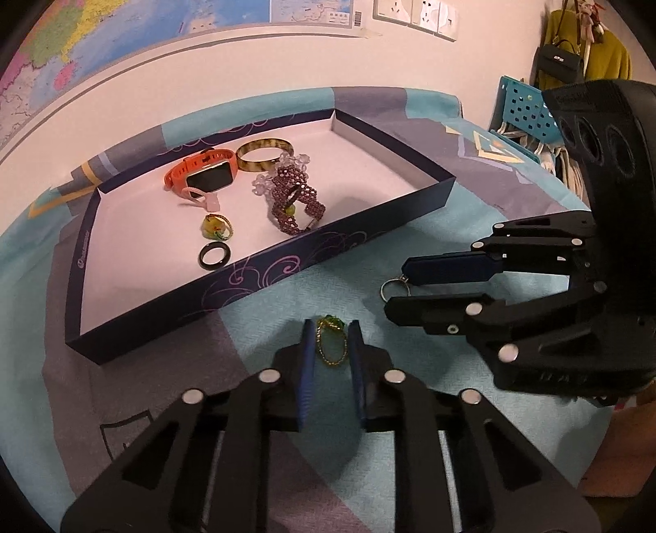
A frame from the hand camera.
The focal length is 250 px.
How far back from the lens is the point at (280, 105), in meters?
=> 0.297m
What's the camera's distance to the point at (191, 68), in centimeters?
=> 20.6cm
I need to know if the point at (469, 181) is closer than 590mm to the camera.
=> Yes
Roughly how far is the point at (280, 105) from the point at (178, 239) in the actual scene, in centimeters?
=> 24.7cm
